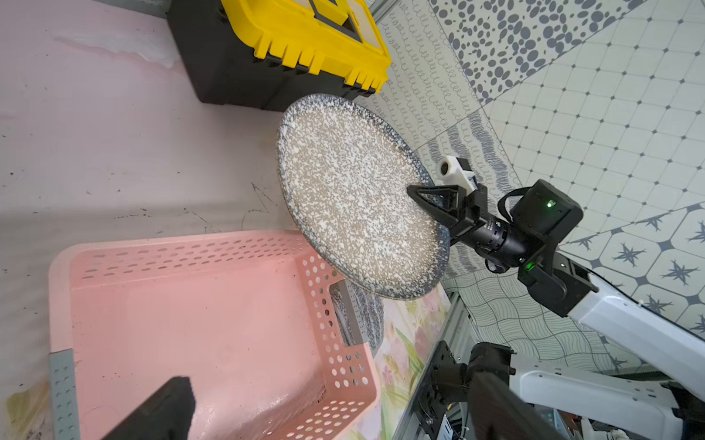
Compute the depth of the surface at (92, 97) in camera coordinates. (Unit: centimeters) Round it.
31 centimeters, roughly.

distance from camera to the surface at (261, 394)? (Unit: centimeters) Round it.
It's roughly 33 centimeters from the lens.

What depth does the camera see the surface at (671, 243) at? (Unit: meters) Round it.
Its depth is about 0.62 meters.

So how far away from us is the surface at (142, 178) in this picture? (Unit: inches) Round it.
About 13 inches from the camera.

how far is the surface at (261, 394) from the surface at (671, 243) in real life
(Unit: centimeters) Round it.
approx 80 centimeters

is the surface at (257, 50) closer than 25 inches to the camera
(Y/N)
Y

